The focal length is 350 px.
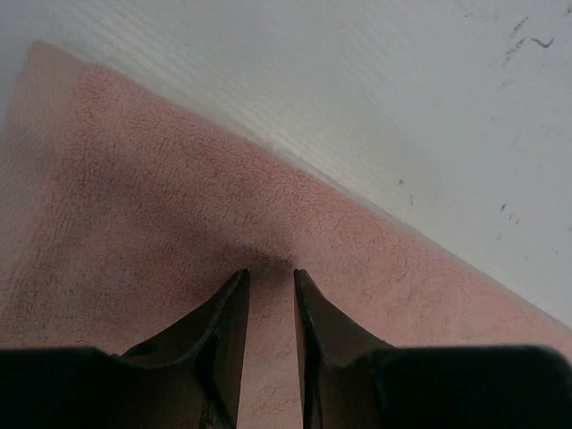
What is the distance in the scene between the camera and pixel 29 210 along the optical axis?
12.5 centimetres

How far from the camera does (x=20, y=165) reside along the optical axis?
0.397ft

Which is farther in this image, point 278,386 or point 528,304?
point 528,304

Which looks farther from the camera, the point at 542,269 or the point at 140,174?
the point at 542,269

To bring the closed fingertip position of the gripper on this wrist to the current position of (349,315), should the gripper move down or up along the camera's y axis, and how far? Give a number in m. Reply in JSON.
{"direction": "down", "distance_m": 0.028}

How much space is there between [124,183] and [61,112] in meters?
0.032

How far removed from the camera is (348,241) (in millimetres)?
175

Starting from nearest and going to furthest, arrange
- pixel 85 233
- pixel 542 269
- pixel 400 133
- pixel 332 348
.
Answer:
pixel 332 348, pixel 85 233, pixel 400 133, pixel 542 269

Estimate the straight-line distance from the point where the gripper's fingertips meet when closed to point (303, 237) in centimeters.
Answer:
2.7

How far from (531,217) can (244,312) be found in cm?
19.1

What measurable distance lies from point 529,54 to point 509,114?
0.105ft

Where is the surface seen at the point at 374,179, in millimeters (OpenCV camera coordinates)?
(41, -19, 171)

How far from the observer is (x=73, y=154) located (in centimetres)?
12.6

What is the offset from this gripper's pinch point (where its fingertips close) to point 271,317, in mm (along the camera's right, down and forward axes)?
(-2, 24, 22)

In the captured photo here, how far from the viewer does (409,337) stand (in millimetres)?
206

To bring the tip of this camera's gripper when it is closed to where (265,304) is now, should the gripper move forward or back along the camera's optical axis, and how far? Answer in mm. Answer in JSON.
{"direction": "forward", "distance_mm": 19}

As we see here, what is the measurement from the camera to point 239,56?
136mm

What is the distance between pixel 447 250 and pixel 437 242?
0.010m

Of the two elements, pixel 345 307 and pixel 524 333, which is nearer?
pixel 345 307

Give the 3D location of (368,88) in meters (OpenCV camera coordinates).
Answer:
(0.035, -0.058, 0.158)

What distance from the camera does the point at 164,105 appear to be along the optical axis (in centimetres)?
13.0

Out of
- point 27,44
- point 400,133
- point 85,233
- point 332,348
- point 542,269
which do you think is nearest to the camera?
point 332,348

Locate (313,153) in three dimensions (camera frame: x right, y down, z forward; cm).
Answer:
(1.0, -2.9, 15.7)

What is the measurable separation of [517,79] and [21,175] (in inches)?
9.22

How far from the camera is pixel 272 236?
160mm

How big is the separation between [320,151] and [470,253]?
0.117 metres

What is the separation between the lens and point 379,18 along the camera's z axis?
0.151m
